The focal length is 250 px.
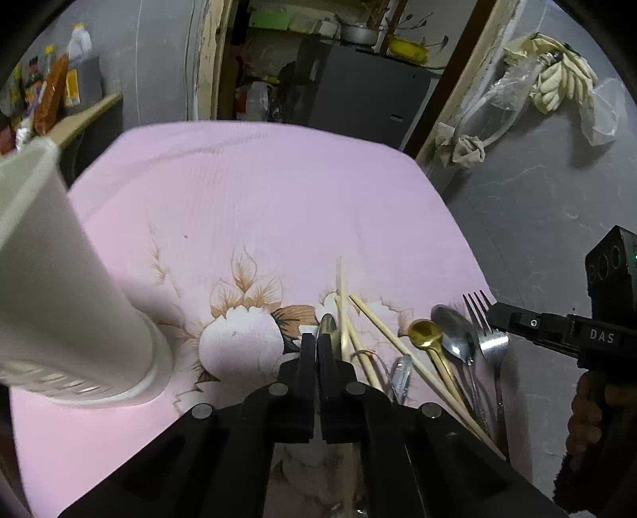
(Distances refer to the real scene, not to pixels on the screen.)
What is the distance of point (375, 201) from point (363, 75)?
84.5 cm

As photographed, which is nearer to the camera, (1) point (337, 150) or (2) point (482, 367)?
(2) point (482, 367)

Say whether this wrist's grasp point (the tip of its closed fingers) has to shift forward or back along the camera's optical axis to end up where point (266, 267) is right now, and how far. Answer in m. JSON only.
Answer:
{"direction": "forward", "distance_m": 0.038}

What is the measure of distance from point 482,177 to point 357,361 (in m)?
0.785

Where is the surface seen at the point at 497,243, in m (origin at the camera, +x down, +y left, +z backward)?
(-0.103, -0.553, -0.584)

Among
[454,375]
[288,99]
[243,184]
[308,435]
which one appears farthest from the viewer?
[288,99]

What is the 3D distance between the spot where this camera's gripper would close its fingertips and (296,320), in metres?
0.025

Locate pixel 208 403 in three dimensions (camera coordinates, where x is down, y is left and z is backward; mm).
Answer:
(70, 59, -116)

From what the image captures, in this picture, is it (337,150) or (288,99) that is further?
(288,99)

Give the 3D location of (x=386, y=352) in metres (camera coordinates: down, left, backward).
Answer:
(0.052, -0.050, -0.159)

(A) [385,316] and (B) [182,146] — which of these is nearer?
(A) [385,316]

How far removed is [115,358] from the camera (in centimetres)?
6.9

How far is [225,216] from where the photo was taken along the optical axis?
0.596 ft

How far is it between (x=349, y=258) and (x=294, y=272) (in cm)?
4.9

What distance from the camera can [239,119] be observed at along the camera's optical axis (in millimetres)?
1209

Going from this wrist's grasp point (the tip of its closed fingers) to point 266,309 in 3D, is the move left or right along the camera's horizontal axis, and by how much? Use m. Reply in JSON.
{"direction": "left", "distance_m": 0.029}

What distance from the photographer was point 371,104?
82.1 centimetres

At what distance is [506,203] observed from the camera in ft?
1.755

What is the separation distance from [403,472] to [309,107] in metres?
1.096

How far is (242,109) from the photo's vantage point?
1.156m

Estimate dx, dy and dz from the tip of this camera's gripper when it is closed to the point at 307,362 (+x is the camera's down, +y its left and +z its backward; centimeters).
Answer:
(-0.1, 0.2, 3.7)

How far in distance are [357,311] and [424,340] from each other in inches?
2.32

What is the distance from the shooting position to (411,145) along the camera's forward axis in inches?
29.65

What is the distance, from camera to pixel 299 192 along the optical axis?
220 mm

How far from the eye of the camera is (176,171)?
18.8 cm

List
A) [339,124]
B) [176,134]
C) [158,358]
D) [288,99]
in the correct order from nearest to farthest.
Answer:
[158,358]
[176,134]
[339,124]
[288,99]

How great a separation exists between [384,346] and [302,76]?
1230mm
